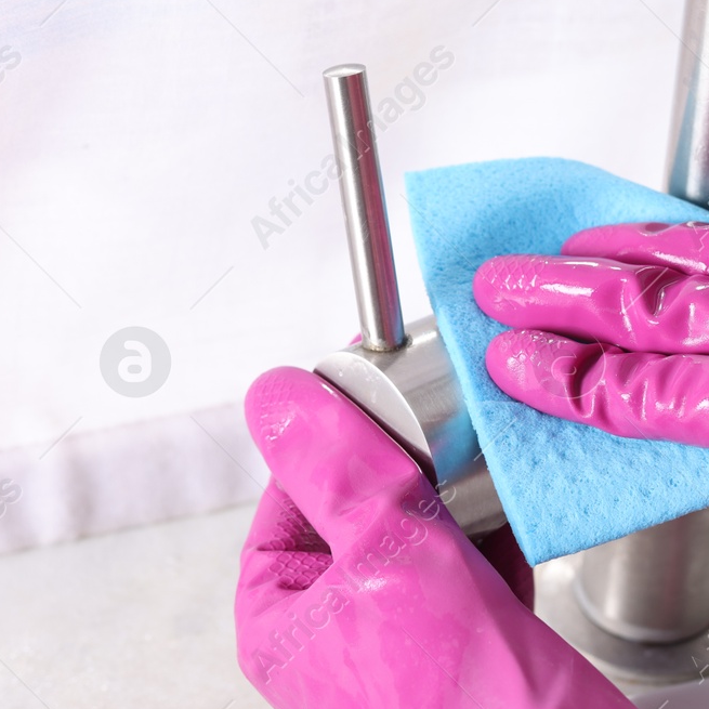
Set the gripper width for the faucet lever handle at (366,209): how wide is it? About 0.009 m
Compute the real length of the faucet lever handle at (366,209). About 0.063 m
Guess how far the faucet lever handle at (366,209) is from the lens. About 0.380 m
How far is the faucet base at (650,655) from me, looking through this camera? About 0.473 m
